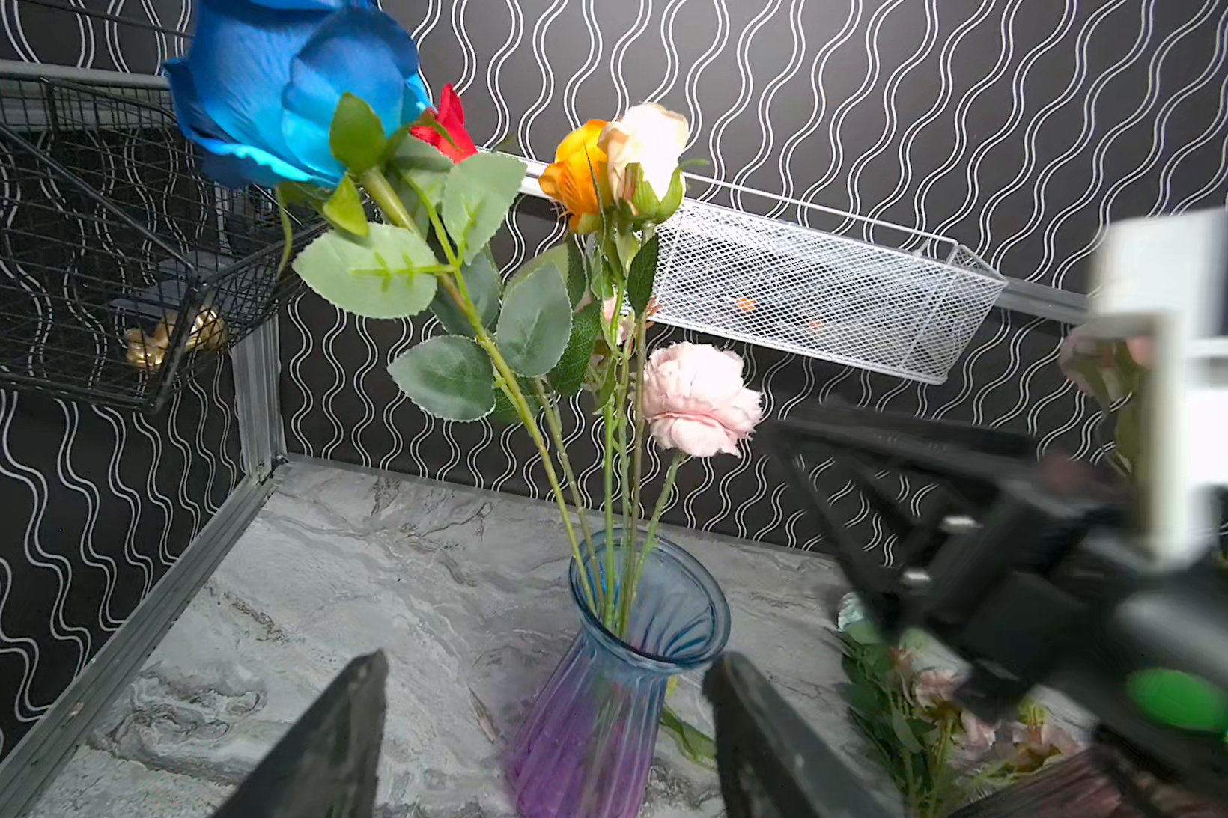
Suppose the wrist-camera picture is spun 180 degrees. Of the pink flower at (700, 406) or the purple vase, which ends up closer to the image's top?
1) the purple vase
2) the pink flower
1) the purple vase
Reading the picture as a north-up map, is the pink flower at (700, 406) further south than the purple vase?
1) no
2) yes
1) no
